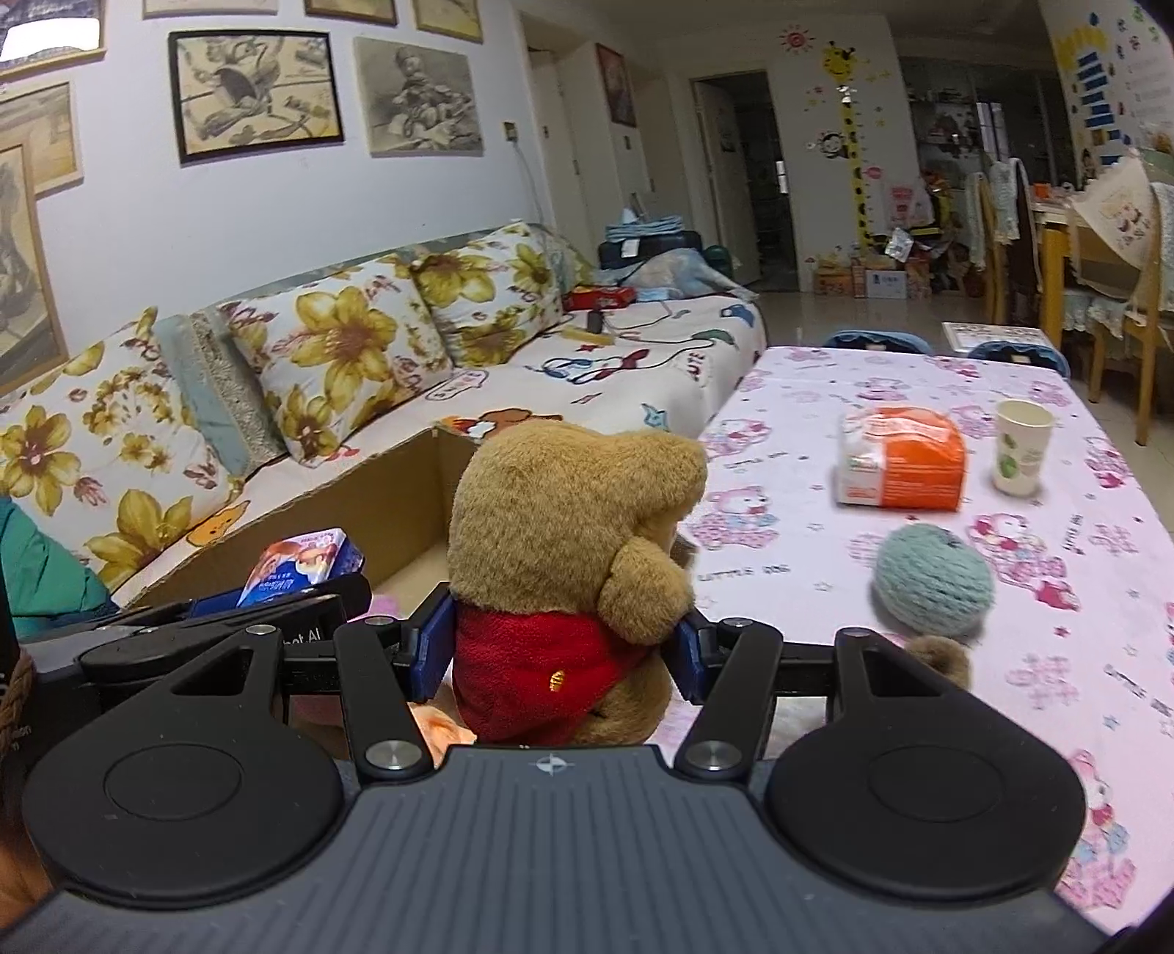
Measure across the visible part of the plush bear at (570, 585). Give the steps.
Actual size ≈ 5.3 cm
Edge pixels: (449, 573), (692, 598)
Size in pixels = √((692 − 449)² + (598 − 573)²) = 244 px
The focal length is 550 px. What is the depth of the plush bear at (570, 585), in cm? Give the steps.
Distance from the camera = focal length × actual size / size in pixels = 550 × 5.3 / 244 = 11.9 cm
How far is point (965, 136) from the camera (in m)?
2.934
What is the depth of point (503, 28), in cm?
179.9
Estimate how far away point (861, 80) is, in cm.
273.0
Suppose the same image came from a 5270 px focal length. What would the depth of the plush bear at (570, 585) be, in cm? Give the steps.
Distance from the camera = focal length × actual size / size in pixels = 5270 × 5.3 / 244 = 114.5 cm
